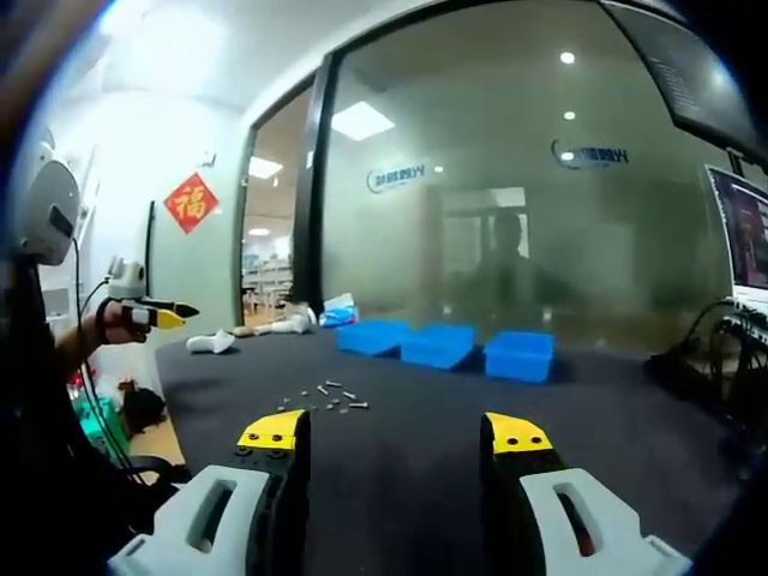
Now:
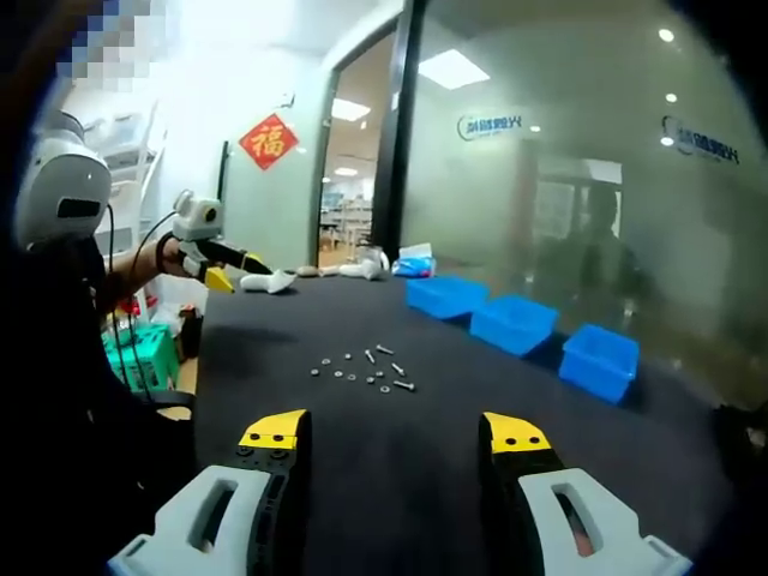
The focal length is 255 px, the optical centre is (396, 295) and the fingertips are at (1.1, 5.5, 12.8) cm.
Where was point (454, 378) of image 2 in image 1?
[398, 394]
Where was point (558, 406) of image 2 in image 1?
[491, 395]
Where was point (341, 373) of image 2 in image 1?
[303, 406]
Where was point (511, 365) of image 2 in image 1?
[443, 377]
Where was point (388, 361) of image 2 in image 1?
[339, 391]
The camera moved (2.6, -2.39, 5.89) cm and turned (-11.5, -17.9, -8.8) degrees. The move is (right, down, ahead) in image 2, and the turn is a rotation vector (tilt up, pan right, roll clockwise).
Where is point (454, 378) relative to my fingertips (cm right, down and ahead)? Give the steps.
In image 1: (398, 394)
Lens distortion: small
With the camera's turn undone = (398, 394) rotated by (11.5, 17.9, 8.8) degrees = (467, 347)
Disparity in y = 347 − 378 = -31 px
Pixels from centre = 347 − 295 = 52 px
Depth = (focal length × move down − pixels from centre × move ahead) / disparity = (255 × (-2.39) − 52 × 5.89) / (-31) = (-609.45 − 306.28) / (-31) = -915.73 / (-31) = 29.5 cm
Right of the camera ≈ 7.0 cm
Down from the camera ≈ 10.1 cm
Offset = (right, down, depth) − fingertips = (7.0, 10.1, 29.5) − (1.1, 5.5, 12.8) = (5.9, 4.6, 16.7) cm
Is that point where the fingertips would close? no
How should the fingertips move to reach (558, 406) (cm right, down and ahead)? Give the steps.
In image 1: (491, 395)
Lens distortion: too large to triangulate
Depth ≈ 24.2 cm
Right of the camera ≈ 19.6 cm
Down from the camera ≈ 13.4 cm
Offset = (right, down, depth) − fingertips = (19.6, 13.4, 24.2) − (1.1, 5.5, 12.8) = (18.5, 7.9, 11.4) cm
Is that point where the fingertips would close? no
